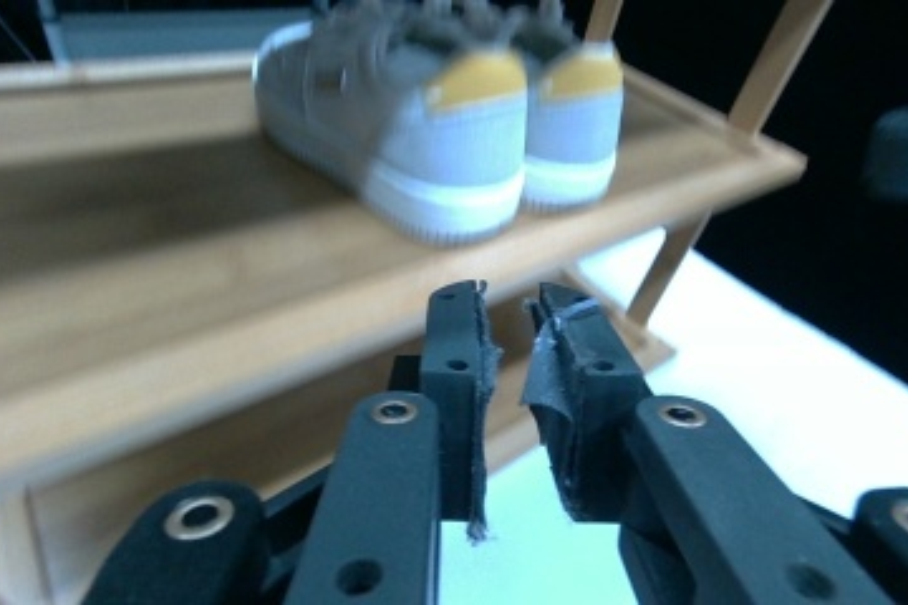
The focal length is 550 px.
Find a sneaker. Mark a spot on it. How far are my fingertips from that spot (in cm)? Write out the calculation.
Where the fingertips would meet: pixel (511, 333), depth ≈ 11.2 cm
Sneaker: pixel (389, 94), depth ≈ 19.3 cm
Ahead = object depth − fingertip depth = 19.3 − 11.2 = 8.1 cm
Right of the fingertips ≈ -3.5 cm
Down from the fingertips ≈ -8.0 cm
Straight-line distance = √(ahead² + right² + down²) = √(8.1² + (-3.5)² + (-8.0)²) = 11.9 cm
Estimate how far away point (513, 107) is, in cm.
19.7
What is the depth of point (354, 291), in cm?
18.7
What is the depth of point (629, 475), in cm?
8.0
